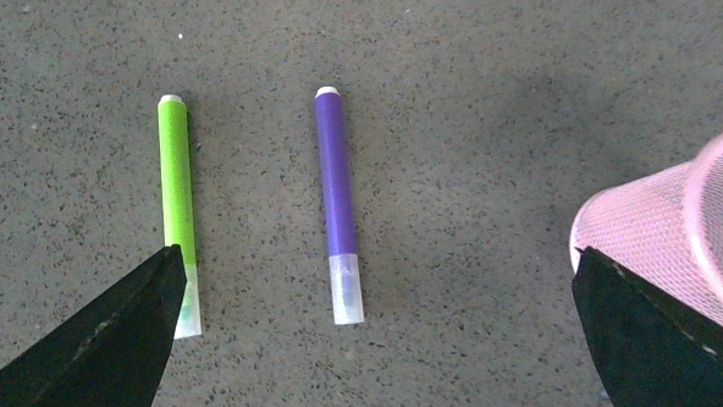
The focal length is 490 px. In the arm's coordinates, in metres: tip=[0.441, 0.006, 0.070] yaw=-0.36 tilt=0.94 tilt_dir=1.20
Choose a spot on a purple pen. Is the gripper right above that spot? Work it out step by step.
Purple pen: at (341, 237)
Spot straight below the gripper: (338, 335)
Error right in the picture ≈ 0.000 m
Error up in the picture ≈ 0.048 m
Picture right, in the arm's axes = (cos(yaw), sin(yaw)) = (cos(-0.36), sin(-0.36)) = (0.936, -0.352)
Picture up, in the arm's axes = (-sin(yaw), cos(yaw)) = (0.352, 0.936)
Move = error right × picture right + error up × picture up = 0.000 × (0.936, -0.352) + 0.048 × (0.352, 0.936) = (0.017, 0.045) m
Target = tip + move = (0.441, 0.006) + (0.017, 0.045) = (0.458, 0.051) m
Length of the move = √(0.017² + 0.045²) = 0.048 m
Lined up (within 0.02 m)? 0.048 ≥ 0.02, so no
